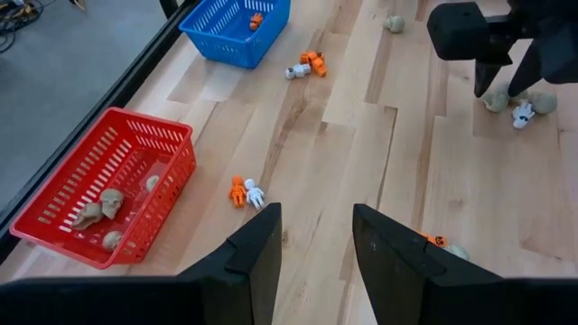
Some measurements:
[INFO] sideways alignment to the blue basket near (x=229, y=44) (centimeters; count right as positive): -9.3
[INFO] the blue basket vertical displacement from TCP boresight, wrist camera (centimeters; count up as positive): +7.4
